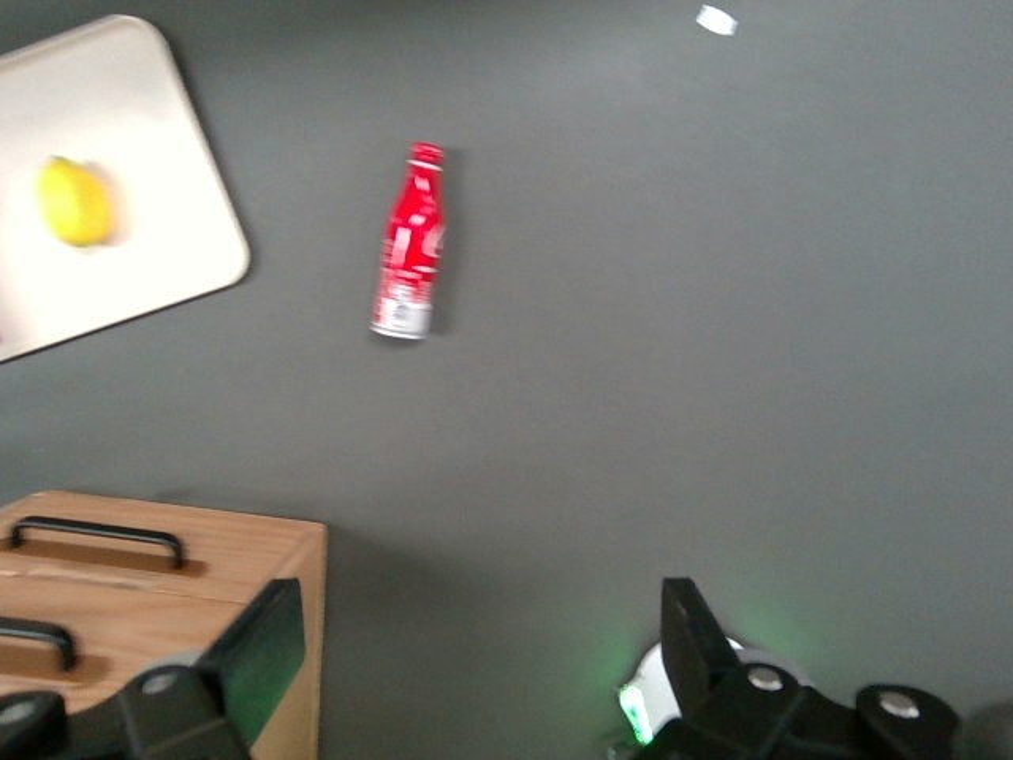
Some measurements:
Input: If paper is unrolled rightward across the image from beyond both, which of the bottle at 413,246 or the lemon vanishes under it second?
Output: the bottle
Input: Should a gripper that must stay clear of the bottle at 413,246 avoid moving right from the lemon, as seen by the camera?
Output: yes
